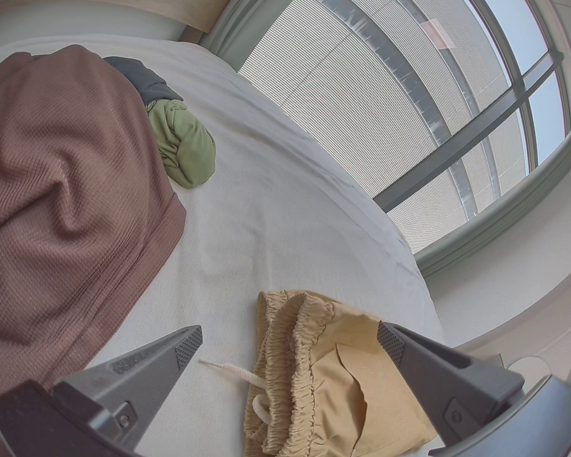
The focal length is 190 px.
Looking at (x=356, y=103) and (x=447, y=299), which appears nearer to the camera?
(x=356, y=103)

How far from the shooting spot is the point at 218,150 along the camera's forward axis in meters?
0.287

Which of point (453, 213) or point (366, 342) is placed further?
point (453, 213)

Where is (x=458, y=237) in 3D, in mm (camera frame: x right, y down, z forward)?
(1567, 70, 1329)

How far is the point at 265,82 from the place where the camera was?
0.927 metres

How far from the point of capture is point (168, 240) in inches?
5.94

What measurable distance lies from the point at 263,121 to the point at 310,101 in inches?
27.22

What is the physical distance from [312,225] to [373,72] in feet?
3.746

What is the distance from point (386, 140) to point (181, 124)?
4.384 feet

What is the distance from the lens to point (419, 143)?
3.665 ft

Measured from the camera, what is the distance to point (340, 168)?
977 mm

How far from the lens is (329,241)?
370 millimetres

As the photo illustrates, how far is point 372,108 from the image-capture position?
3.286 feet

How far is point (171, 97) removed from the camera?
0.637 feet

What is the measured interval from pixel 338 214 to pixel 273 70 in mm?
969

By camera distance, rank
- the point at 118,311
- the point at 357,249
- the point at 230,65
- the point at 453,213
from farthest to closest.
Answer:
the point at 453,213, the point at 230,65, the point at 357,249, the point at 118,311

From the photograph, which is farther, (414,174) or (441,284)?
(441,284)

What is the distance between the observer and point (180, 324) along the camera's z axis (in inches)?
4.93

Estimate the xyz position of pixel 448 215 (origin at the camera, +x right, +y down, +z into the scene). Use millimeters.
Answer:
(1427, -126, 1335)

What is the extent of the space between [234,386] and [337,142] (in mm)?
1317

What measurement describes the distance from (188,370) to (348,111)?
1.322 metres

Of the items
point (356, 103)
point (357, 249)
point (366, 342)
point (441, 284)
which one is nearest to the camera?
point (366, 342)

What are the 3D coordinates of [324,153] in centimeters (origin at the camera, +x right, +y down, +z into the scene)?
(20.5, -39.7, 94.6)
